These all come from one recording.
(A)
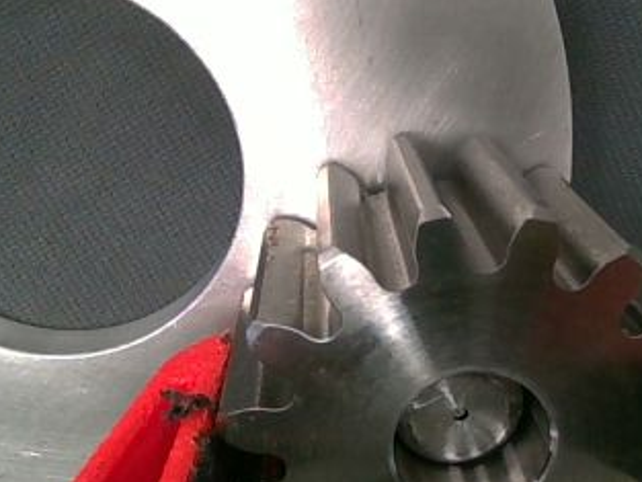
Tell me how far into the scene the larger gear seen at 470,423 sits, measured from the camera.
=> 8.2 centimetres
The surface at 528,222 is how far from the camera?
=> 7.1 centimetres
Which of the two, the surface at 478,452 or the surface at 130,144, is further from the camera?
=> The surface at 130,144
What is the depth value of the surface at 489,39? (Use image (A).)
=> 9.7 centimetres
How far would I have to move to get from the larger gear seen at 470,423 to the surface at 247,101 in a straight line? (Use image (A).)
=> 4.7 centimetres
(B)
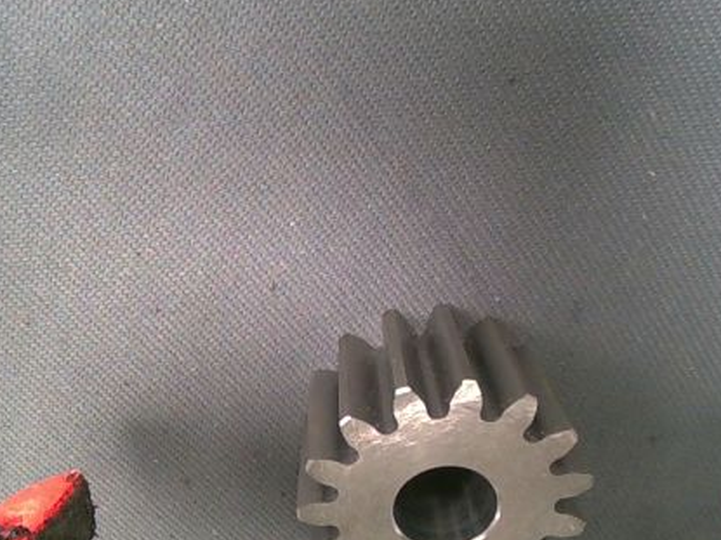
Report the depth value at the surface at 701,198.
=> 10.6 centimetres
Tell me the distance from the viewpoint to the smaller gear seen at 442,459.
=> 9.1 centimetres
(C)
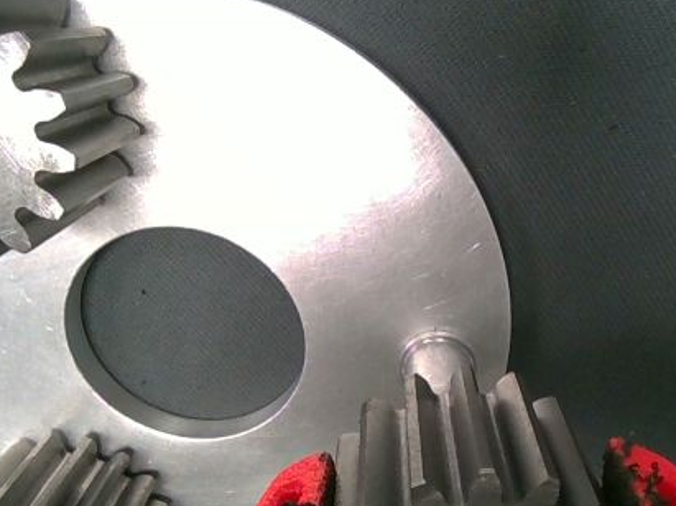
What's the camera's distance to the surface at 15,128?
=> 9.6 centimetres
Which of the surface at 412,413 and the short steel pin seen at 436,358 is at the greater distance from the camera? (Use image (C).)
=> The short steel pin seen at 436,358
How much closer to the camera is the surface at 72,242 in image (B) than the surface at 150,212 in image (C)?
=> 2.1 centimetres
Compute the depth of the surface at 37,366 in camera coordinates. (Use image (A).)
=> 11.3 centimetres
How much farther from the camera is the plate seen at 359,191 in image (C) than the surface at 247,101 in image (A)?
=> 2.2 centimetres
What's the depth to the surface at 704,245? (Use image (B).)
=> 10.9 centimetres
